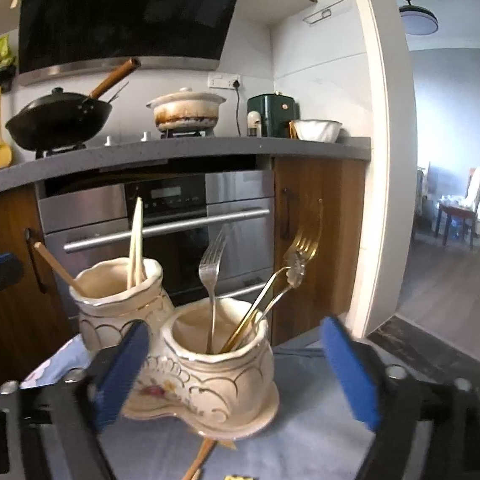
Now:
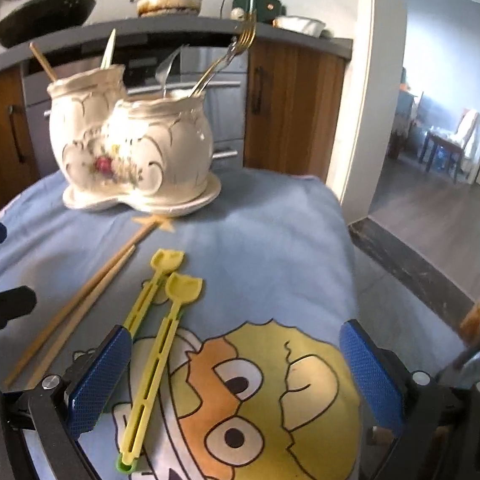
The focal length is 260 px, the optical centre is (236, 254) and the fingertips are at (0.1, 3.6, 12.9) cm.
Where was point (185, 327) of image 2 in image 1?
out of view
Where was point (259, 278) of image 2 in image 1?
out of view
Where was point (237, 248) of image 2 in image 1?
[302, 466]
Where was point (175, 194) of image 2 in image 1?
[237, 420]
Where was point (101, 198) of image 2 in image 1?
[152, 411]
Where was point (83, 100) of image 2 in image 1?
[121, 328]
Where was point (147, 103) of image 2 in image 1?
[207, 357]
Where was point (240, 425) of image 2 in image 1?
out of view
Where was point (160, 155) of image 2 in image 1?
[225, 404]
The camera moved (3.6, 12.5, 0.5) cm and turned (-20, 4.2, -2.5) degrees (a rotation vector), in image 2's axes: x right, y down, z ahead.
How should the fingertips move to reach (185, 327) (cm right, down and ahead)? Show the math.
Same point in image 1: out of view, so can't triangulate
Depth ≈ 15.9 cm
Right of the camera ≈ -3.3 cm
Down from the camera ≈ 4.6 cm
Offset = (right, down, depth) − fingertips = (-3.3, 4.6, 15.9) − (0.1, 3.6, 12.9) = (-3.4, 1.0, 3.0) cm
Is that point where the fingertips would close? no
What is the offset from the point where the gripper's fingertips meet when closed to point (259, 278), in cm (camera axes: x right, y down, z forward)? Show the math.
Same point in image 1: out of view, so can't triangulate
Depth ≈ 19.3 cm
Right of the camera = (x − centre x) × depth / focal length = (259 − 236) × 19.3 / 260 = 1.7 cm
Down from the camera = (y − centre y) × depth / focal length = (278 − 254) × 19.3 / 260 = 1.8 cm
Offset = (right, down, depth) − fingertips = (1.7, 1.8, 19.3) − (0.1, 3.6, 12.9) = (1.6, -1.8, 6.4) cm
Is that point where the fingertips would close? no
